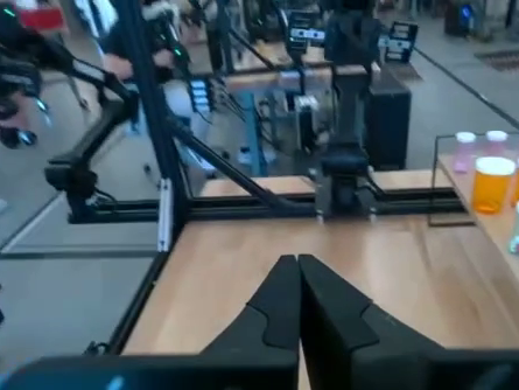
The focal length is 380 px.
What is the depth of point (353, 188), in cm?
77.8
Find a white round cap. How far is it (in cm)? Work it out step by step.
Position in the image: (492, 165)
Endpoints: (476, 166), (514, 166)
Span in the image = 514 - 476 = 38 px
True span ≈ 4.7 cm
Depth = focal length · true span / span in the image = 380 · 4.7 / 38 = 47.0 cm
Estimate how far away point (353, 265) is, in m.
0.67
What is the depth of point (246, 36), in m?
2.41
